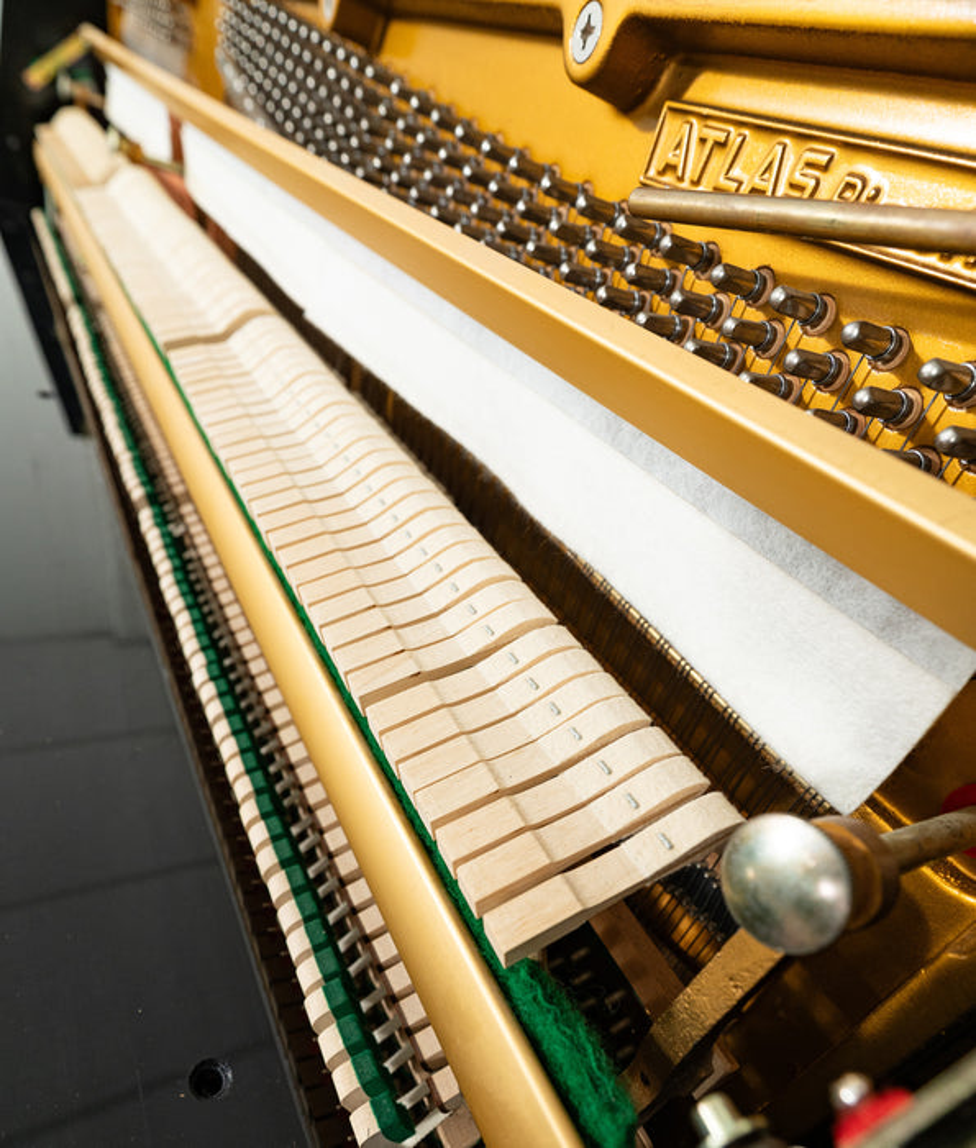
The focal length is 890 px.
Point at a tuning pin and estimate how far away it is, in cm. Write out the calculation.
Position in the image: (876, 343)
Opposite edges: (842, 332), (906, 353)
Span in the image = √((906 − 842)² + (353 − 332)²) = 67 px
Physical span ≈ 2.0 cm
Depth = focal length × physical span ÷ span in the image = 890 × 2.0 ÷ 67 = 26.6 cm
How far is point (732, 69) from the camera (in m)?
0.319
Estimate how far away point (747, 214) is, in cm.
24.5
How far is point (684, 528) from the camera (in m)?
0.278
